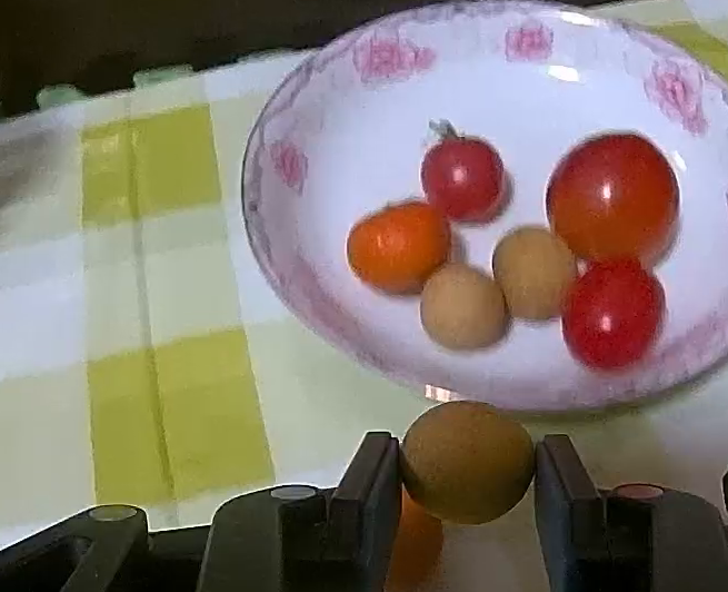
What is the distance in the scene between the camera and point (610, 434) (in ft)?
0.801

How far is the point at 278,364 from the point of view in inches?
10.51

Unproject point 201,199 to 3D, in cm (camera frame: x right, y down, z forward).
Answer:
(-6.2, -3.6, 31.1)

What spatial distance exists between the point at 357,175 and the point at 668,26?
17.3 centimetres

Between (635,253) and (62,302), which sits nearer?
(635,253)

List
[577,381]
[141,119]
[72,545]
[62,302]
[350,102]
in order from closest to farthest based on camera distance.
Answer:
[72,545], [577,381], [62,302], [350,102], [141,119]

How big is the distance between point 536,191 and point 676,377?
4.01 inches

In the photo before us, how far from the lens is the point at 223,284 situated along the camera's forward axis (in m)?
0.287

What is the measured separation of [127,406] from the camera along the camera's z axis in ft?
0.850

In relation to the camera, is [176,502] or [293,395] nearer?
[176,502]

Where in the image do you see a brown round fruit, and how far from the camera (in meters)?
(468, 461), 0.148 meters

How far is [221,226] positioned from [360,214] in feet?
0.170

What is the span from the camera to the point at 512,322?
261mm

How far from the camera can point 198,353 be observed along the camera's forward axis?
10.64 inches

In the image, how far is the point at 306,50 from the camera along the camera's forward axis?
36.5 cm

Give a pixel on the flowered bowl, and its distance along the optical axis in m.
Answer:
(301,114), 0.298 m

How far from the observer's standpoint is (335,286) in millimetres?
265

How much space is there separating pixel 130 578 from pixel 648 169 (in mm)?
208

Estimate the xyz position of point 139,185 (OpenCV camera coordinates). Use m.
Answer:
(-0.088, -0.042, 0.317)
